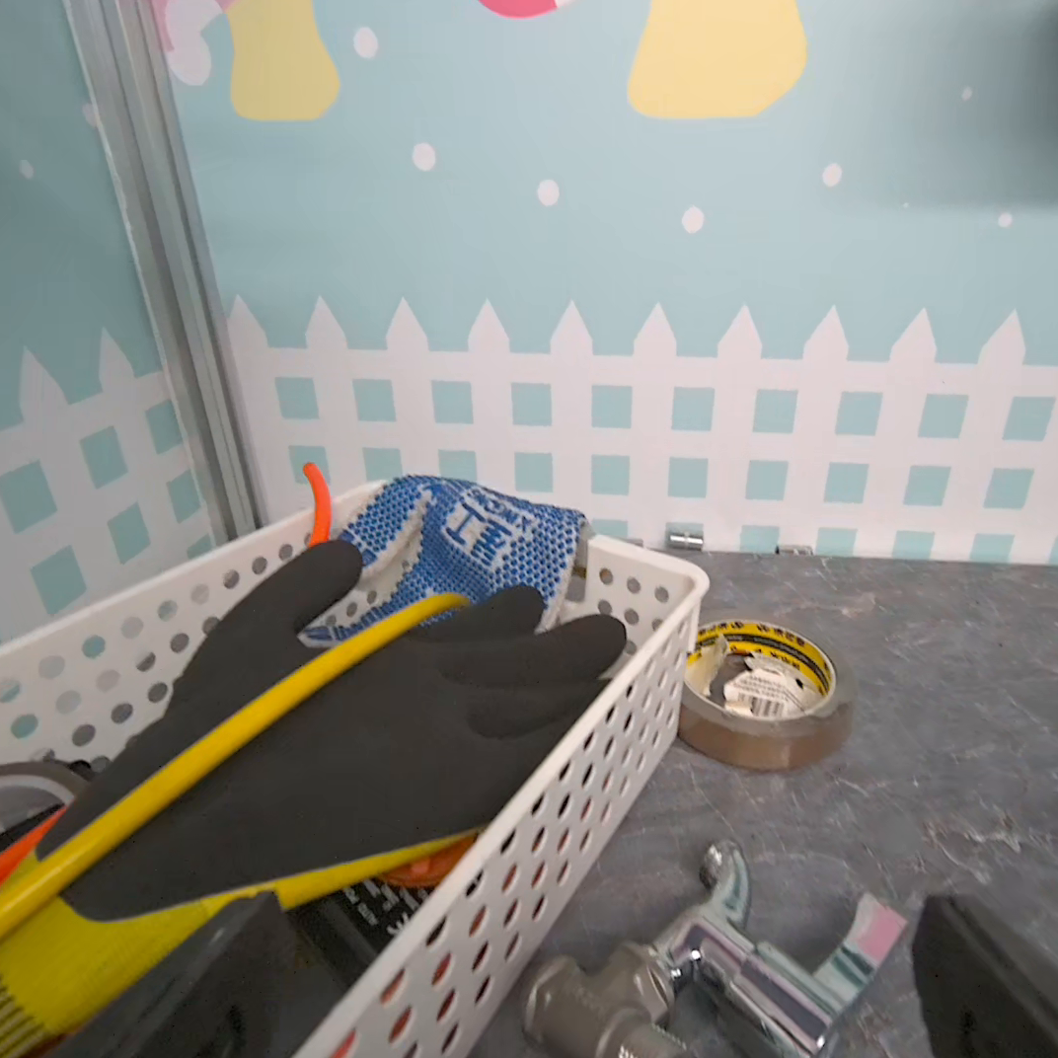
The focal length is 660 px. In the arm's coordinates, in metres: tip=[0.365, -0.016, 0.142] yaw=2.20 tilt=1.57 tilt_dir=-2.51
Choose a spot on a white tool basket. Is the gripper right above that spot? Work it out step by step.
White tool basket: at (62, 674)
Going straight down, the gripper lands: below the picture
Error right in the picture ≈ -0.204 m
Error up in the picture ≈ 0.150 m
Picture right, in the arm's axes = (cos(yaw), sin(yaw)) = (cos(2.20), sin(2.20)) = (-0.589, 0.808)
Picture up, in the arm's axes = (-sin(yaw), cos(yaw)) = (-0.808, -0.589)
Move = error right × picture right + error up × picture up = -0.204 × (-0.589, 0.808) + 0.150 × (-0.808, -0.589) = (-0.001, -0.253) m
Target = tip + move = (0.365, -0.016) + (-0.001, -0.253) = (0.364, -0.269) m
Distance to move = √((-0.001)² + (-0.253)²) = 0.253 m
Lined up (within 0.02 m)? 0.253 ≥ 0.02, so no
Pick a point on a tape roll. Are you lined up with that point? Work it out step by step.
Tape roll: at (767, 716)
Going straight down, the gripper lands: below the picture
Error right in the picture ≈ 0.088 m
Error up in the picture ≈ 0.198 m
Picture right, in the arm's axes = (cos(yaw), sin(yaw)) = (cos(2.20), sin(2.20)) = (-0.589, 0.808)
Picture up, in the arm's axes = (-sin(yaw), cos(yaw)) = (-0.808, -0.589)
Move = error right × picture right + error up × picture up = 0.088 × (-0.589, 0.808) + 0.198 × (-0.808, -0.589) = (-0.212, -0.046) m
Target = tip + move = (0.365, -0.016) + (-0.212, -0.046) = (0.153, -0.062) m
Distance to move = √((-0.212)² + (-0.046)²) = 0.217 m
Lined up (within 0.02 m)? 0.217 ≥ 0.02, so no
